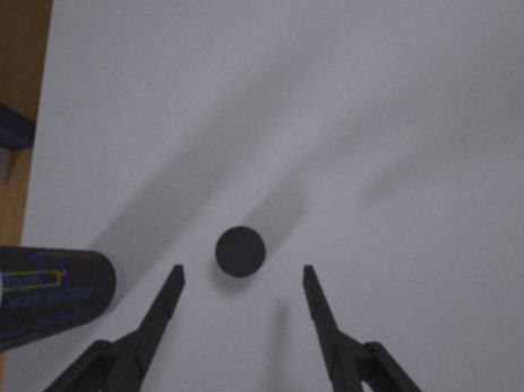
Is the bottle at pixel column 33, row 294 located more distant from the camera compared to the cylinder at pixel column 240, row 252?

nope

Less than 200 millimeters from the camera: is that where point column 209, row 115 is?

nope

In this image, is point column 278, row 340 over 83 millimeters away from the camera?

yep

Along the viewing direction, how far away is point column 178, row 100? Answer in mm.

272 millimeters

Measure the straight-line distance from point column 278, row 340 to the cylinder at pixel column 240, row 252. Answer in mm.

85 millimeters

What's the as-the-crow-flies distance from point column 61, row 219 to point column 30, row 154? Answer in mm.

1167 millimeters

